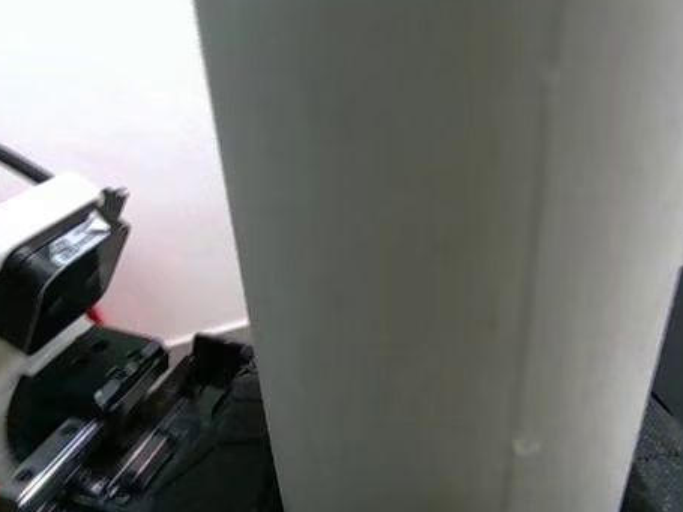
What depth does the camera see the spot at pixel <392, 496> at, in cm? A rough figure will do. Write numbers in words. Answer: Five centimetres.
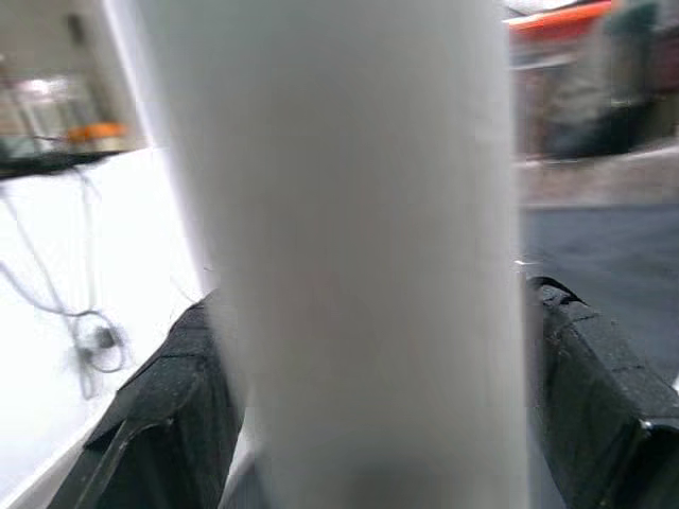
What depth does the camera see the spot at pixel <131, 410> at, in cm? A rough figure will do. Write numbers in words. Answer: Six centimetres.
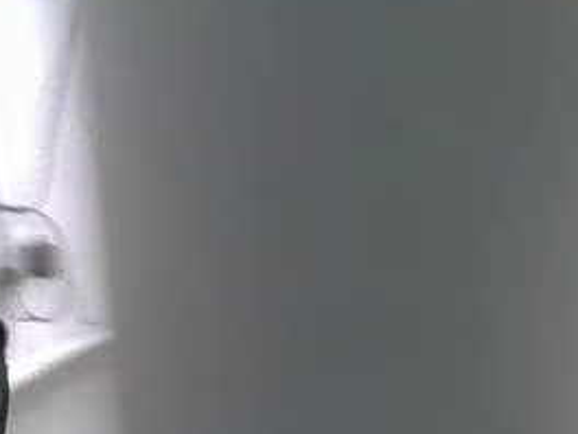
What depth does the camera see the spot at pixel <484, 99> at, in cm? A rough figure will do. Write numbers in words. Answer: Four centimetres.
